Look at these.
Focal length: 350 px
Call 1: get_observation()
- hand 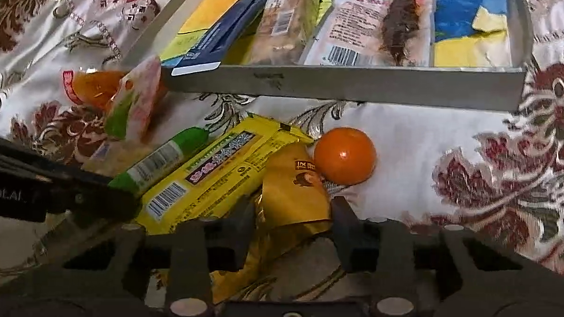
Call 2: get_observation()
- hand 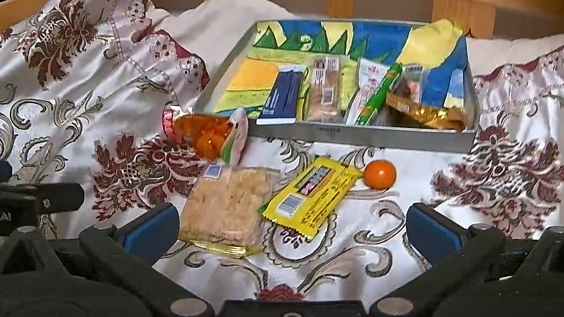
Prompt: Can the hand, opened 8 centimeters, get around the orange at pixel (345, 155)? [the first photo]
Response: Yes.

